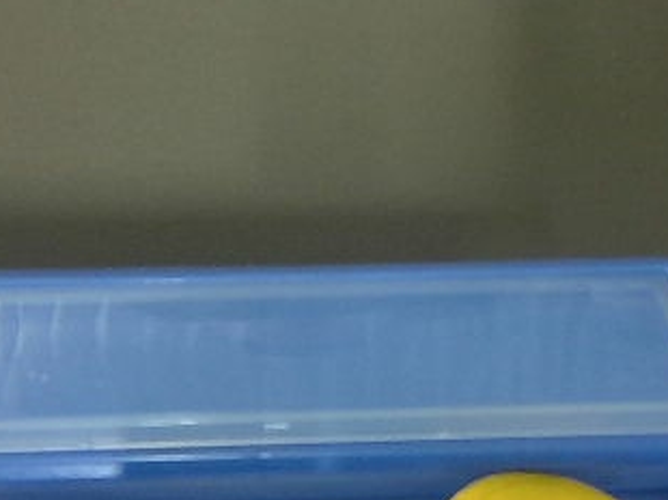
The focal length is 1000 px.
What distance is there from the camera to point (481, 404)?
0.544 feet

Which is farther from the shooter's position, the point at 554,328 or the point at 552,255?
the point at 552,255

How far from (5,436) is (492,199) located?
0.117 metres

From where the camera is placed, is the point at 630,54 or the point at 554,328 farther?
the point at 630,54

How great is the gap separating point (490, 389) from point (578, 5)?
0.104 metres

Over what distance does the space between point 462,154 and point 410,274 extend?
5.4 centimetres

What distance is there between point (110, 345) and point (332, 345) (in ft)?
0.126

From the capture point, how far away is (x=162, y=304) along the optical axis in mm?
182

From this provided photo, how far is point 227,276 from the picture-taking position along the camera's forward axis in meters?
0.185

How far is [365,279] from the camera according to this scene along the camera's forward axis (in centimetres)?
18.3

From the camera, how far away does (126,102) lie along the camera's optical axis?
230 millimetres

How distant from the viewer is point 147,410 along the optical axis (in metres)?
0.168

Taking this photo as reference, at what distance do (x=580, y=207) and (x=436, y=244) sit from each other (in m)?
0.035

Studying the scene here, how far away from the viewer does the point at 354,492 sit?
7.67 inches

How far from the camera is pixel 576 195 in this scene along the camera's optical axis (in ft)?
0.747

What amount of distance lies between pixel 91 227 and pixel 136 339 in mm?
62

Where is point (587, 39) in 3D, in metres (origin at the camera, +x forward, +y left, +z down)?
(0.226, -0.059, -0.049)

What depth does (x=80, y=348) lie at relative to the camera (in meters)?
0.176

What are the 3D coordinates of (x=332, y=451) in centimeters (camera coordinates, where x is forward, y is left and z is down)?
(16.5, 0.0, 3.3)

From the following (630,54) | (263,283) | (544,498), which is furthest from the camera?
(630,54)

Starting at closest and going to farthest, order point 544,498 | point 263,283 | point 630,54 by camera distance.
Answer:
point 544,498, point 263,283, point 630,54

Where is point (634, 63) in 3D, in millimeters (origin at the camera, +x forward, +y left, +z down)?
(226, -70, -43)

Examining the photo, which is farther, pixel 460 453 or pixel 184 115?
pixel 184 115
